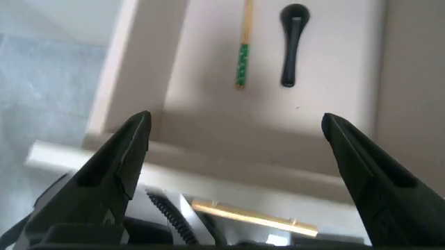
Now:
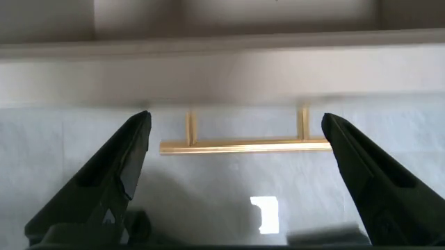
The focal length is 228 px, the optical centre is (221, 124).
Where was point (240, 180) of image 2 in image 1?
[264, 112]
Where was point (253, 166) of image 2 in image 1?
[276, 103]
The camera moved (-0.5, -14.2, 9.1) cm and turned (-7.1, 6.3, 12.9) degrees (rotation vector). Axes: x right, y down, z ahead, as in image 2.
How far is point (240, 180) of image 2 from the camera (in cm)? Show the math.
Same point in image 1: (264, 112)
Lens distortion: small
Without the rotation = (264, 112) rotated by (7.1, -6.3, -12.9) degrees = (232, 77)
Disparity in y = 77 - 180 = -103 px
Pixels from centre = 77 - 124 = -47 px
Depth = (focal length * move down - pixels from centre * move ahead) / disparity = (228 * (-14.2) - (-47) * 9.1) / (-103) = (-3237.6 - (-427.7)) / (-103) = -2809.9 / (-103) = 27.3 cm
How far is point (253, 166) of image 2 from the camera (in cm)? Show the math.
Same point in image 1: (276, 103)
Lens distortion: small
Without the rotation = (276, 103) rotated by (7.1, -6.3, -12.9) degrees = (242, 66)
Disparity in y = 66 - 166 = -100 px
Pixels from centre = 66 - 124 = -58 px
Depth = (focal length * move down - pixels from centre * move ahead) / disparity = (228 * (-14.2) - (-58) * 9.1) / (-100) = (-3237.6 - (-527.8)) / (-100) = -2709.8 / (-100) = 27.1 cm
